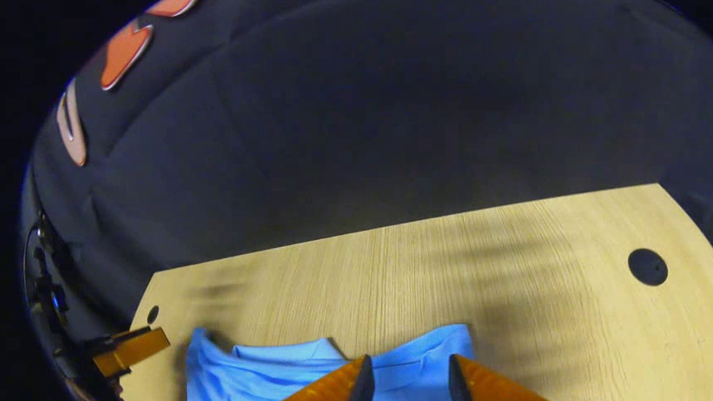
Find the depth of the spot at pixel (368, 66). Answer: 181 millimeters
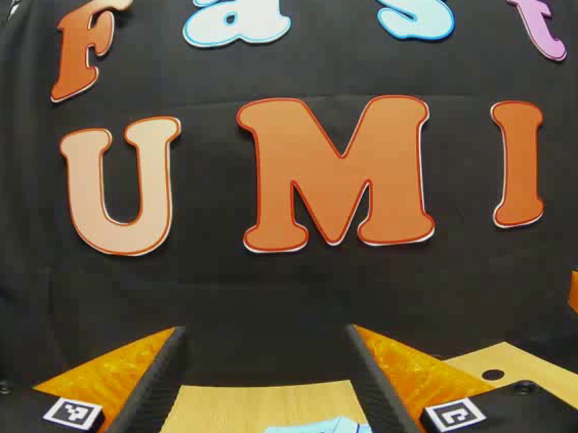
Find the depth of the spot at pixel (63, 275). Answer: 606 millimeters
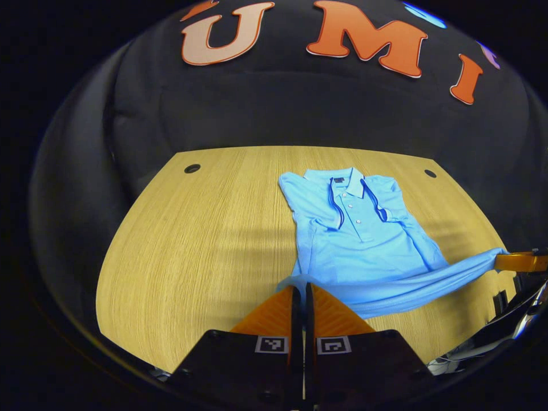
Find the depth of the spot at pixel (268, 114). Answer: 514 millimeters
